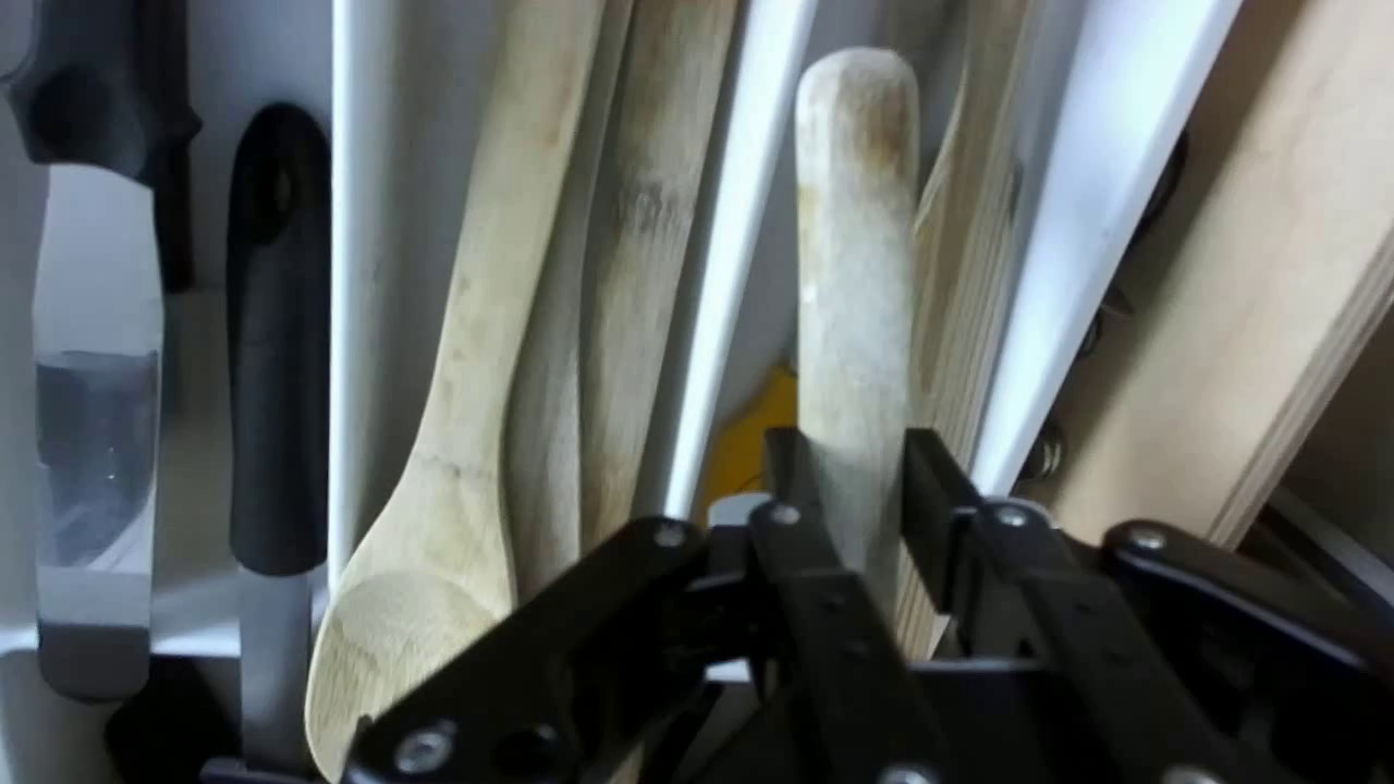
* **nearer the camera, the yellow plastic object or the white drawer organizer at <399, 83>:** The white drawer organizer
